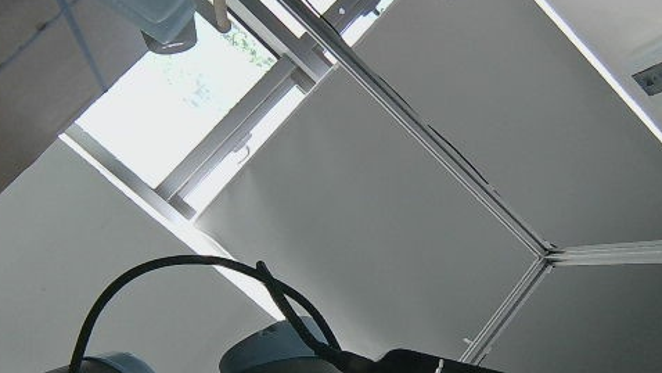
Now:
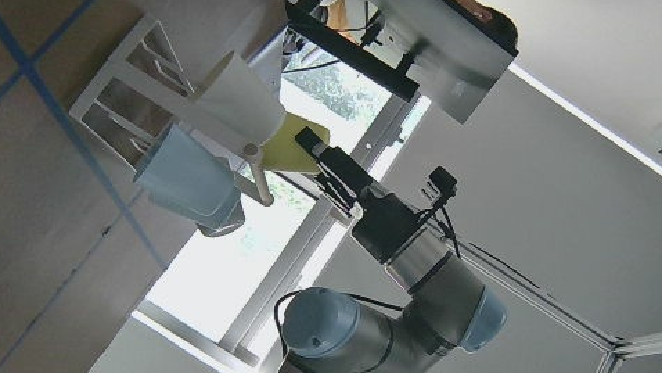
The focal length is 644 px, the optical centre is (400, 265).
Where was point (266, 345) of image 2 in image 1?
[204, 200]
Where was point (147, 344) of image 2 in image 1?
[79, 176]
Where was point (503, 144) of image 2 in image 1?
[480, 38]
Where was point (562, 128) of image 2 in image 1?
[543, 32]
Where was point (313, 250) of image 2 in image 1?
[267, 111]
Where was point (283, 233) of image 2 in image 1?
[237, 87]
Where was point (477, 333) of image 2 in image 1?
moved
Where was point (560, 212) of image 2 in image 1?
[522, 119]
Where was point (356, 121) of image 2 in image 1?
out of view
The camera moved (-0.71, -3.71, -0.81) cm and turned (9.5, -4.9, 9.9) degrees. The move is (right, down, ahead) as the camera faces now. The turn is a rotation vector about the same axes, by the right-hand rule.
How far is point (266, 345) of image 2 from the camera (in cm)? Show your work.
Match in image 1: (204, 200)
Lens distortion: small
With the camera's turn undone = (204, 200) rotated by (-9.5, 4.9, -9.9) degrees = (264, 336)
Disparity in y = 336 − 345 = -9 px, too small to triangulate
Depth ≈ 264.3 cm
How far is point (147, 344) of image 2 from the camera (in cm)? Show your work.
Match in image 1: (79, 176)
Lens distortion: small
With the camera's turn undone = (79, 176) rotated by (-9.5, 4.9, -9.9) degrees = (145, 334)
Disparity in y = 334 − 344 = -10 px
Pixels from centre = 334 − 265 = 69 px
Depth = (focal length × move down − pixels from centre × move ahead) ÷ disparity = (644 × (-3.71) − 69 × (-0.81)) ÷ (-10) = (-2389.24 − (-55.89)) ÷ (-10) = -2333.35 ÷ (-10) = 233.3 cm
